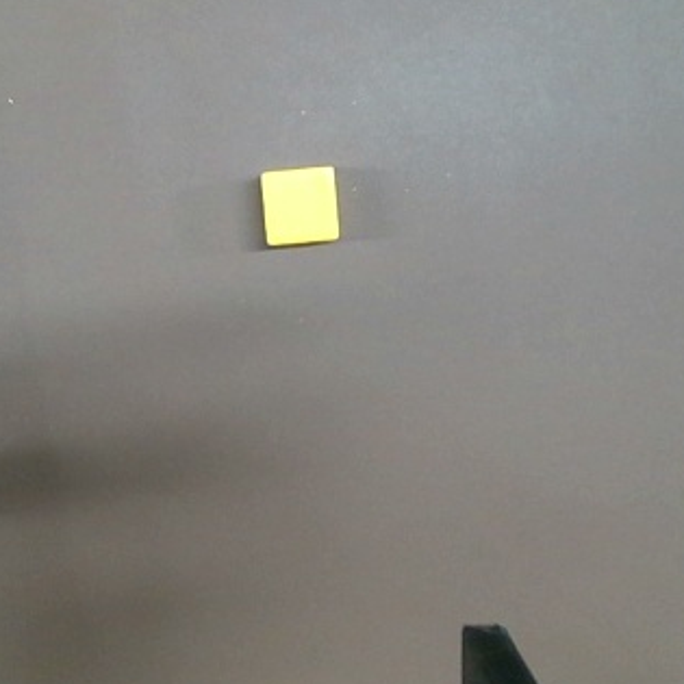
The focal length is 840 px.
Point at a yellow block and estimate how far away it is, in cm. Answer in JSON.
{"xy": [300, 196], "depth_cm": 58.0}
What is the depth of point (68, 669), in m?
0.698
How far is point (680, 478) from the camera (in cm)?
64.2
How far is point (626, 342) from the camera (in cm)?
62.5
